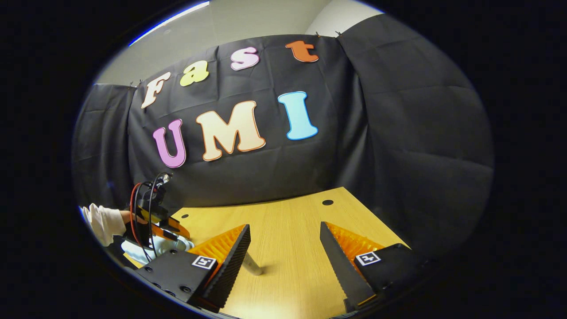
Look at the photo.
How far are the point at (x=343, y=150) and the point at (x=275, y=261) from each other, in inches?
28.0 inches
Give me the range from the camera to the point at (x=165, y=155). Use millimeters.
671 millimeters
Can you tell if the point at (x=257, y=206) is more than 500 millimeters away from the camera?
Yes
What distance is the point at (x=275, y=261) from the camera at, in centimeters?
33.5 centimeters
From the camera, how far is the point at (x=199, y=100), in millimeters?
667 millimeters
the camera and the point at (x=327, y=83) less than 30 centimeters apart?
No
